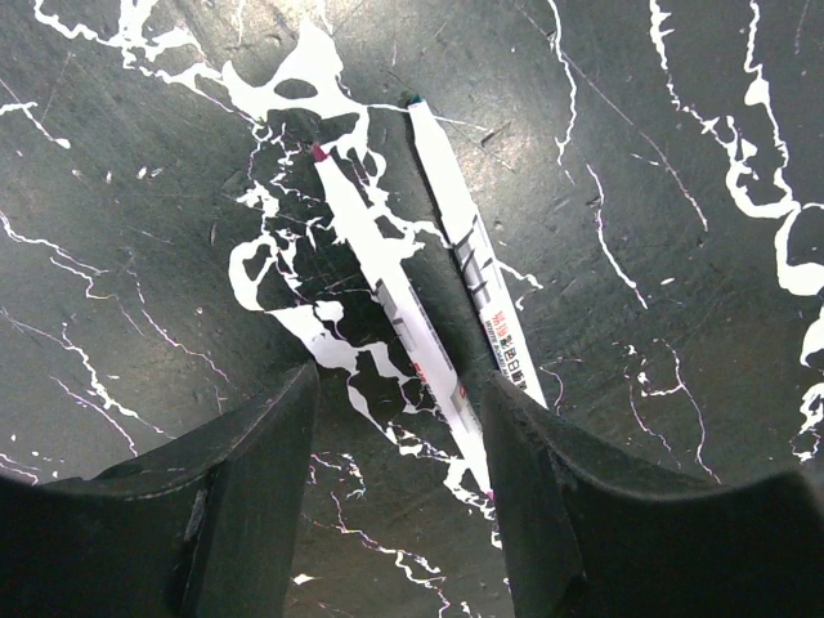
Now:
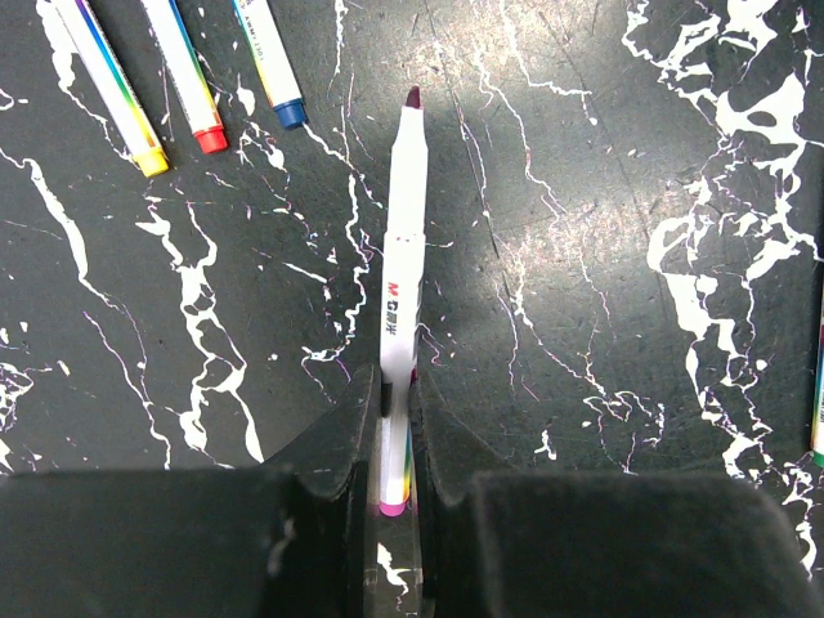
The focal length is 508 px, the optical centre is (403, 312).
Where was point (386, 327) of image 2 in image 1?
out of view
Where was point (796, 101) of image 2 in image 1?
[329, 56]
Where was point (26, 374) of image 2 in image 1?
out of view
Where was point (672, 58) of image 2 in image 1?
[127, 30]
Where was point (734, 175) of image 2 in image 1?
[294, 170]
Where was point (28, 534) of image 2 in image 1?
out of view
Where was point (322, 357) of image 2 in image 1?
out of view
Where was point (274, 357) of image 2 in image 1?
out of view
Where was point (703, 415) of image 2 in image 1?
[401, 451]
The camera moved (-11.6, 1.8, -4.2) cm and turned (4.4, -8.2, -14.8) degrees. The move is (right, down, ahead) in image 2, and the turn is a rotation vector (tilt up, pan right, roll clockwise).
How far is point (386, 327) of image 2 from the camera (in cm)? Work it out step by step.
Match in image 1: out of view, so can't triangulate
Depth ≈ 13.3 cm
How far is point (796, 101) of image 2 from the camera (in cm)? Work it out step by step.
Match in image 1: (329, 56)
Lens distortion: small
Without the rotation = (329, 56) rotated by (-4.4, 8.2, 14.8) degrees = (463, 102)
Disparity in x = 463 - 796 = -333 px
Pixels from centre = 463 - 403 = 60 px
Depth = (focal length × move right - pixels from centre × move ahead) / disparity = (508 × (-11.6) - 60 × (-4.2)) / (-333) = (-5892.8 - (-252)) / (-333) = -5640.8 / (-333) = 16.9 cm
